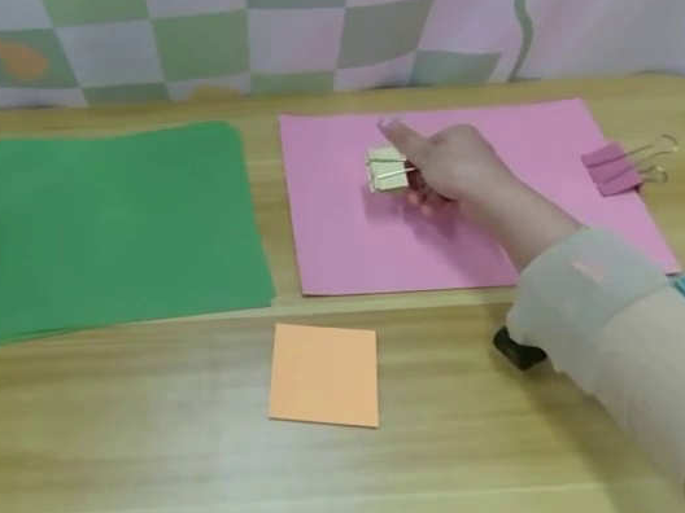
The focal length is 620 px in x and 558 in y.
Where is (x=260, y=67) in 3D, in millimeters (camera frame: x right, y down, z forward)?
(-79, -205, 583)

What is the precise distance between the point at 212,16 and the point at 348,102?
17.2cm

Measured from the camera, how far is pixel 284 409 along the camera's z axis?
1.467 feet

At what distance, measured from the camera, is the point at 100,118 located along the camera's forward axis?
60.7 centimetres

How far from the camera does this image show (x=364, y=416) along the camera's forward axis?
451 mm

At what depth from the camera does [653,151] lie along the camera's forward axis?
0.566 metres

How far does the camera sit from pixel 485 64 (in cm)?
63.0

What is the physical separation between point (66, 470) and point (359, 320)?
23.6 cm

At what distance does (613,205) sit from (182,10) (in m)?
0.411

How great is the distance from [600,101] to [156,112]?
17.44 inches

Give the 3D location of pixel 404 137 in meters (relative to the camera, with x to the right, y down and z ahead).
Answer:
(0.049, -0.105, 0.497)

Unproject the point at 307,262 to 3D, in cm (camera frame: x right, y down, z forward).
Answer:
(-2.9, 0.5, 51.4)

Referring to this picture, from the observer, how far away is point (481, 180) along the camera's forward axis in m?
0.437

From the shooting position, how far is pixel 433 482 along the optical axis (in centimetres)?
43.6

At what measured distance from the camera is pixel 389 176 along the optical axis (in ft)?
1.652

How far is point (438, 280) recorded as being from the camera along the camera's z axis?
0.519 m
